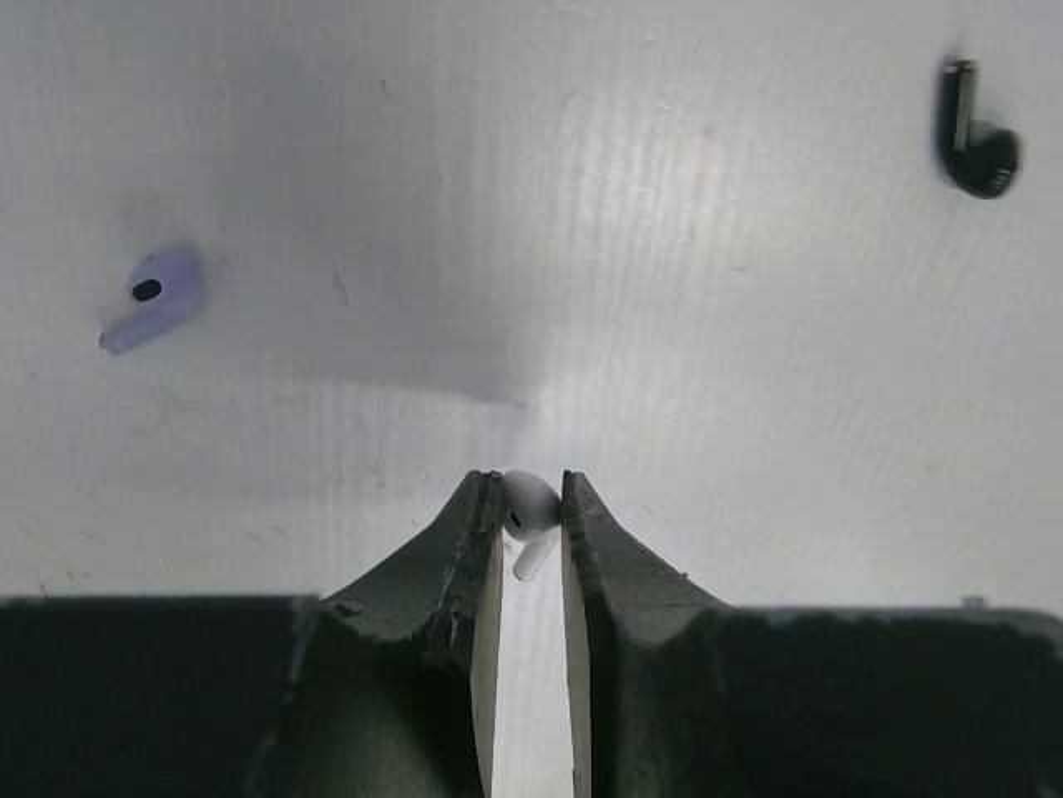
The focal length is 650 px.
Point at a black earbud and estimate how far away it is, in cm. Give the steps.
Pixel: (980, 162)
Endpoints: (942, 85), (1003, 191)
Size in the image = sqrt((1003 - 942)^2 + (191 - 85)^2) = 122 px
Physical size ≈ 3.0 cm
Distance from the camera = focal length * physical size / size in the image = 650 * 3.0 / 122 = 16.0 cm
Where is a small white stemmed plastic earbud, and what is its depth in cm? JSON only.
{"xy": [533, 502], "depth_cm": 14.8}
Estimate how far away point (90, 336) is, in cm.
15.2
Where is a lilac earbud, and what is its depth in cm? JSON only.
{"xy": [163, 283], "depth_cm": 13.4}
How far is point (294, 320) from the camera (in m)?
0.16
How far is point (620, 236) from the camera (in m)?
0.16
